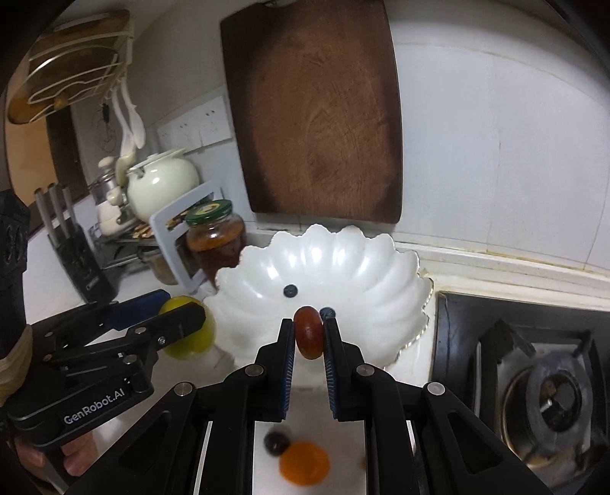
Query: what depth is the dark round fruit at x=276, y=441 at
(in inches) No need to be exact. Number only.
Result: 7
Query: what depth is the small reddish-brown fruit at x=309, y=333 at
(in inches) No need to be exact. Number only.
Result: 5
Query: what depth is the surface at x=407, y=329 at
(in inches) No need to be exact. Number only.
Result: 9
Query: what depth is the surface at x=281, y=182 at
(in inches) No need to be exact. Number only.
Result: 14
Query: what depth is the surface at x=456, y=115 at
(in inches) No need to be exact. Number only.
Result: 9
